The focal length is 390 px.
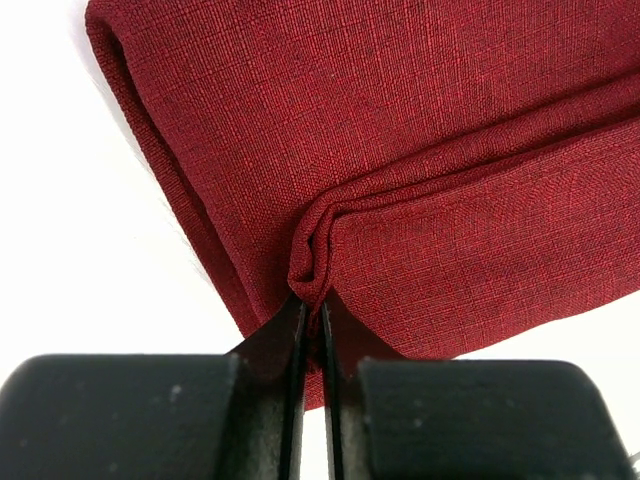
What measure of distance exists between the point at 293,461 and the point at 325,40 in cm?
11.5

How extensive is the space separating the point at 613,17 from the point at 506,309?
11.1cm

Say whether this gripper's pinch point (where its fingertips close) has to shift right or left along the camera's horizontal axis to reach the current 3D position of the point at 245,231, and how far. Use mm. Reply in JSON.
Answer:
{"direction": "left", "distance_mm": 23}

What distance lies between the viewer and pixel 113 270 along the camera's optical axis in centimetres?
13.9

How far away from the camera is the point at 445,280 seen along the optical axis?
154 mm

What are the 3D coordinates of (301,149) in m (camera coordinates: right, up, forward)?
(-0.006, 0.031, 0.131)

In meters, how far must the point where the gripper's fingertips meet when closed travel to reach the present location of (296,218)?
0.029

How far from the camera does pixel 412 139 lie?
0.455ft

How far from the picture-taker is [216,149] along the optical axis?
127 mm

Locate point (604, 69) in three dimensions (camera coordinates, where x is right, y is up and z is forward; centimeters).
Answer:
(10.4, 6.3, 14.2)

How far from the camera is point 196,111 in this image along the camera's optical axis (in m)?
0.122

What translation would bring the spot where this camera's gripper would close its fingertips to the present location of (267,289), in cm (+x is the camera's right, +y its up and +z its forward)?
(-1.6, 0.1, -0.4)

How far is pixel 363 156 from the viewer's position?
13.7 centimetres

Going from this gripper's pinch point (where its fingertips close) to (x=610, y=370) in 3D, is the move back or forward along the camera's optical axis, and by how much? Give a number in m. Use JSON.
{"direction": "forward", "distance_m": 0.066}

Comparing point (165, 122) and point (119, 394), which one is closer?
point (119, 394)

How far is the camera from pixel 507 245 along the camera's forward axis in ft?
0.502

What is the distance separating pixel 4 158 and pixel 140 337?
7.5 centimetres

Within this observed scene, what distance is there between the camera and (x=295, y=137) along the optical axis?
13.0 centimetres

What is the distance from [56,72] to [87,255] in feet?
0.192

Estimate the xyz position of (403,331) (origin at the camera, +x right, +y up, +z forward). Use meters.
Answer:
(0.033, -0.036, 0.158)

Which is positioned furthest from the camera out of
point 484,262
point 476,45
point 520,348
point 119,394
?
point 520,348

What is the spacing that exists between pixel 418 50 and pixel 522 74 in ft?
0.133

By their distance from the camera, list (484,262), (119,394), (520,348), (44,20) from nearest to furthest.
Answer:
(119,394) → (44,20) → (484,262) → (520,348)

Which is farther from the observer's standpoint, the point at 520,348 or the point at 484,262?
the point at 520,348

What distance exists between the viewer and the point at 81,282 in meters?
0.138

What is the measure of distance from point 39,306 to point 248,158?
0.092m

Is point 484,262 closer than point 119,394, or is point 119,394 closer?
point 119,394
